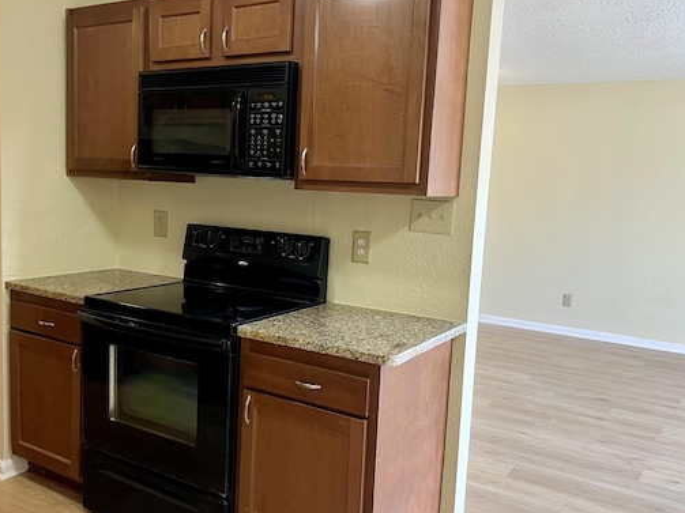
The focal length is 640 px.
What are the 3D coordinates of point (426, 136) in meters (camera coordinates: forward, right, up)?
(2.03, 0.26, 0.38)

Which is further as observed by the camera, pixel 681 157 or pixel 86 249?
pixel 681 157

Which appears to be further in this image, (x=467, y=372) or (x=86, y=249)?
(x=86, y=249)

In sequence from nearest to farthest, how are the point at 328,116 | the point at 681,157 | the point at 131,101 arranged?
the point at 328,116, the point at 131,101, the point at 681,157

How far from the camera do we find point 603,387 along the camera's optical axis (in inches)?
184

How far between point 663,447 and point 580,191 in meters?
2.98

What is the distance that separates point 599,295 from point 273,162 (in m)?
4.68

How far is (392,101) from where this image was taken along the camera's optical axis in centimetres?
206

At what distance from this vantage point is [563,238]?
6.20 metres

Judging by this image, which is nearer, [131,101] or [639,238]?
[131,101]

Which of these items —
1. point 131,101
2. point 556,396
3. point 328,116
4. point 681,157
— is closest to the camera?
point 328,116

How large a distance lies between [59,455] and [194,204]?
1223mm

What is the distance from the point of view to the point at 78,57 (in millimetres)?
2761

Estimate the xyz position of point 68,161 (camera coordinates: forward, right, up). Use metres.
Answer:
(2.86, -1.25, 0.44)

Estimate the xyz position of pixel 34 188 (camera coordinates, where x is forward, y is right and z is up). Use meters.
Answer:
(2.75, -1.36, 0.30)

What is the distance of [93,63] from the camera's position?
2.72 m

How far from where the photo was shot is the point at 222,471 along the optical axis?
2.11 meters

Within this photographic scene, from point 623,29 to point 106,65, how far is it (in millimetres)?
3075

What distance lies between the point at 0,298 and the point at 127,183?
0.82 metres

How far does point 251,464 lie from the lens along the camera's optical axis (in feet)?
6.81

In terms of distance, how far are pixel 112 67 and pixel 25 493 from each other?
185 centimetres

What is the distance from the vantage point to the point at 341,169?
2.16 metres

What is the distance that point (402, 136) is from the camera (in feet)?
6.73
